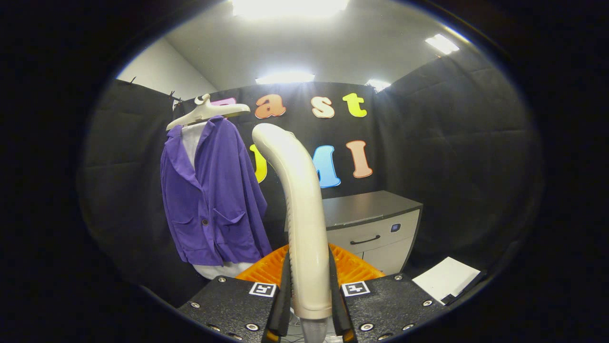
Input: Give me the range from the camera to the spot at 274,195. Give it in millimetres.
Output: 954 mm
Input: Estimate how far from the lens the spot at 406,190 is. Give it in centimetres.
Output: 92.1 cm
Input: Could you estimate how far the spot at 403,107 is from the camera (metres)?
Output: 0.827 m
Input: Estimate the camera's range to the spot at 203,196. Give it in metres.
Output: 0.395 m
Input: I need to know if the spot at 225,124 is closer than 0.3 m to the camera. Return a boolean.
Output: false
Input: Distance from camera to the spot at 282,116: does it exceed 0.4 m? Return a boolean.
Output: true
